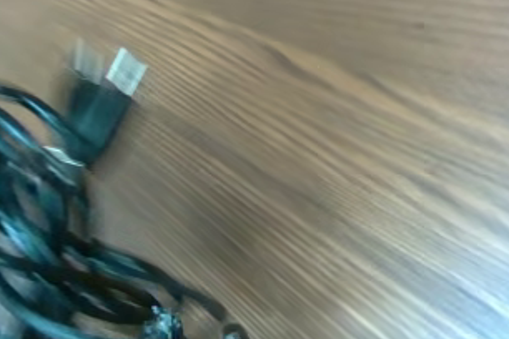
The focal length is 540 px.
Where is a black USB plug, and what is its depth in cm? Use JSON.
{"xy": [102, 93], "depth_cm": 17.6}
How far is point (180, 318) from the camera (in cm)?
29.6
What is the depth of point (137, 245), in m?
0.34
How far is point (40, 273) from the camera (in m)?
0.18
